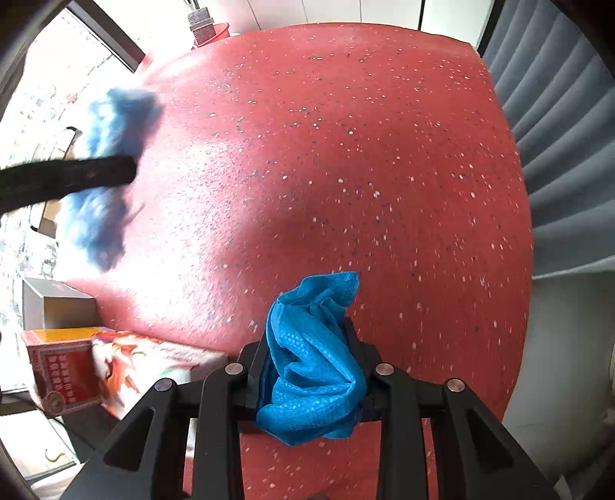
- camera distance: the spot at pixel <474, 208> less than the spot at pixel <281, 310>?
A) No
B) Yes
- A
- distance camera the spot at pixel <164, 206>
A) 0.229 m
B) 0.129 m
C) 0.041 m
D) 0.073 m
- A
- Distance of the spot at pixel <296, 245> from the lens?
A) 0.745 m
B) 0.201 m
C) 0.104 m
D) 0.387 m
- B
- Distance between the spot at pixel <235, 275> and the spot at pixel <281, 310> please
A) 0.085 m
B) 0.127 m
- B
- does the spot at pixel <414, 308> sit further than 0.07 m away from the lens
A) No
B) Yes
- B
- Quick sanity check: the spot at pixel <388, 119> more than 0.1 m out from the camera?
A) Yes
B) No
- A
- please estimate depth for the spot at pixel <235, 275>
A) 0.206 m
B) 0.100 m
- A
